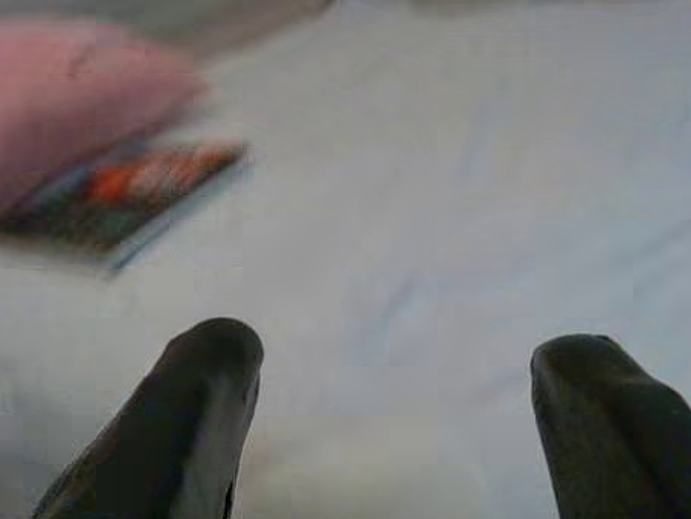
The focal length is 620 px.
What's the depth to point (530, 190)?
Roughly 49.5 centimeters.

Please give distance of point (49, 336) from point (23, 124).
Roughly 22.7 centimeters.

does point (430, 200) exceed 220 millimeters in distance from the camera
Yes.

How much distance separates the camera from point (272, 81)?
Roughly 87.2 centimeters.

